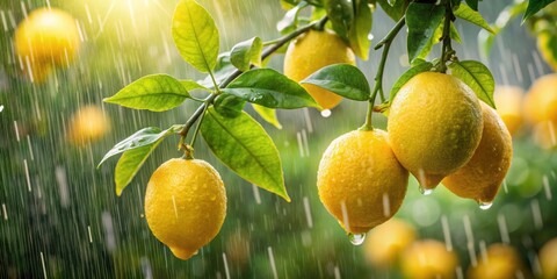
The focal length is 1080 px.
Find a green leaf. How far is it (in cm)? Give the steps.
Location: (269, 90)
Edges: (231, 83), (318, 105)
Size in pixels = √((318 - 231)² + (105 - 83)²) = 90 px
True size ≈ 6.5 cm
Depth = focal length × true size / size in pixels = 1080 × 6.5 / 90 = 78.0 cm
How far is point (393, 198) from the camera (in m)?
0.772
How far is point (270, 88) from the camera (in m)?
0.782
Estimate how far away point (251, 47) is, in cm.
84.2
